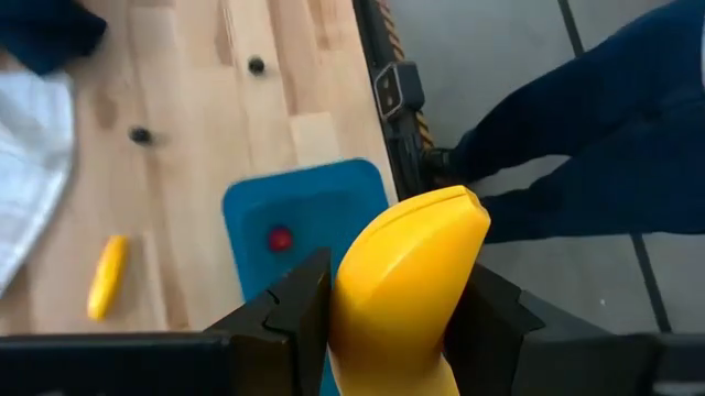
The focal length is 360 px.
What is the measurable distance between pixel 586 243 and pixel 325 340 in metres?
1.81

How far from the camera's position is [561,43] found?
1.74 m

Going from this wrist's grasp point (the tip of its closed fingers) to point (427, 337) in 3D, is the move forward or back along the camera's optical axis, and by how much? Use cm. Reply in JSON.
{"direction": "back", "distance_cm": 2.8}

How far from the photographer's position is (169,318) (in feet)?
0.96

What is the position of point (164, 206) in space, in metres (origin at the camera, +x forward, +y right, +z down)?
(0.306, -0.164, 0.004)

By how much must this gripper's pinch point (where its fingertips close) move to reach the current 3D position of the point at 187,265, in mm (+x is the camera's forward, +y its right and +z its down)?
(194, -153, 36)

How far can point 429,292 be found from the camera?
0.08 m

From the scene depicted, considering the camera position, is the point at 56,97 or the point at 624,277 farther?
the point at 624,277

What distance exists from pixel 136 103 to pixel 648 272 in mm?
2098

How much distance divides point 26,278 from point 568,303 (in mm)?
1698

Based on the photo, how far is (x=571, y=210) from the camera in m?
0.71

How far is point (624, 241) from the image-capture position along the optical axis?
163.8 cm

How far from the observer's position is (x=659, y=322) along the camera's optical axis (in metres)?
1.61

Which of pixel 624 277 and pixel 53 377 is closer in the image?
pixel 53 377

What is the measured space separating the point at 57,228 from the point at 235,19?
24.6cm

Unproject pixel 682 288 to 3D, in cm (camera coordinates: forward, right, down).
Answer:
(169.6, 157.3, 42.1)

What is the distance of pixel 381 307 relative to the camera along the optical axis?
0.08 m

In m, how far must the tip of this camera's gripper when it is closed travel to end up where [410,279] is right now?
0.03

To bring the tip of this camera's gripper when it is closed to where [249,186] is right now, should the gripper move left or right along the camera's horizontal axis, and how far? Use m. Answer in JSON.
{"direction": "left", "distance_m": 0.092}

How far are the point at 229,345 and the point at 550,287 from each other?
167.5 centimetres

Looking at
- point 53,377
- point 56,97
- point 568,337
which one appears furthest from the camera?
point 56,97

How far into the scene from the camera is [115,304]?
282 mm

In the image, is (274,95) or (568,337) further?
(274,95)

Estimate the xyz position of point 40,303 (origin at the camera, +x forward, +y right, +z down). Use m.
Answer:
(0.268, -0.239, 0.077)

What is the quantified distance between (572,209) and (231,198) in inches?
27.19

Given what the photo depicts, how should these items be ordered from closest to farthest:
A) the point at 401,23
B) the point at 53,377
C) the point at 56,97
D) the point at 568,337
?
the point at 53,377
the point at 568,337
the point at 56,97
the point at 401,23

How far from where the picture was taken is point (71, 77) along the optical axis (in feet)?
0.99
